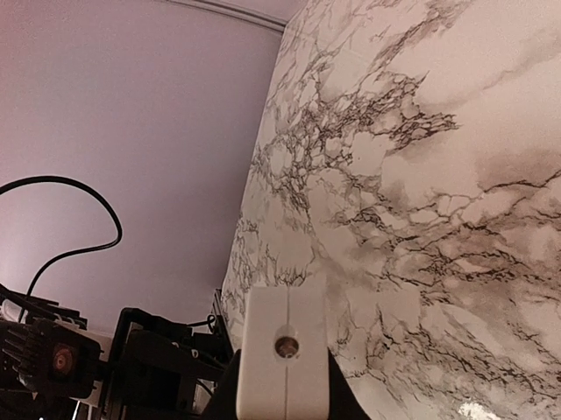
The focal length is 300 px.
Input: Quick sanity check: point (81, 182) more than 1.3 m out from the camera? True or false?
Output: false
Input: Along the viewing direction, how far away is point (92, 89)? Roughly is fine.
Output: 0.61 m
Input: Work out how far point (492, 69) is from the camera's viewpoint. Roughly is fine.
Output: 0.13 m
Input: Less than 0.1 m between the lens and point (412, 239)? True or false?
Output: false
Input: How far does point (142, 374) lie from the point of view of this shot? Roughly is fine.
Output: 0.16 m
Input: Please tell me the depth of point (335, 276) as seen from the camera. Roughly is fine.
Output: 0.26 m
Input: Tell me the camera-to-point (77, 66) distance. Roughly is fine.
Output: 0.59 m
